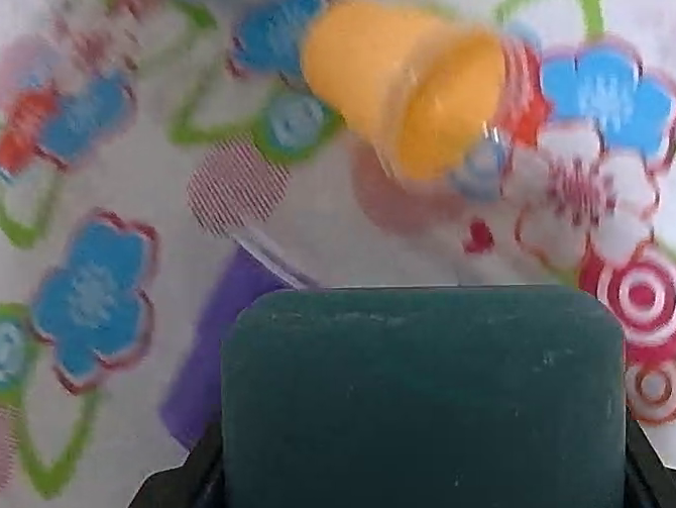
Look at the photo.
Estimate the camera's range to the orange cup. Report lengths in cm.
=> 22.5cm
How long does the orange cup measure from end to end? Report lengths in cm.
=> 9.2cm
